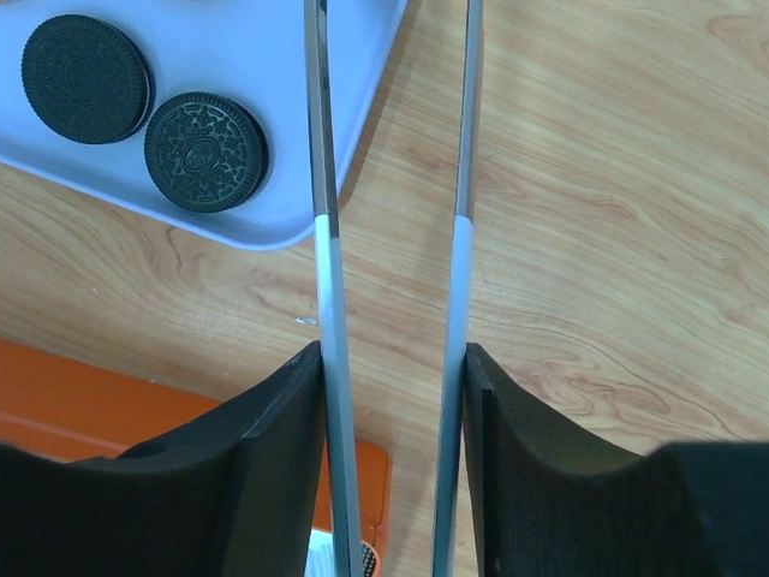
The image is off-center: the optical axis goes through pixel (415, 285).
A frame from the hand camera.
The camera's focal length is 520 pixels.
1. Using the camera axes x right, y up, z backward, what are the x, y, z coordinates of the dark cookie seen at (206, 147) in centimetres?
(-8.2, 5.4, -20.0)
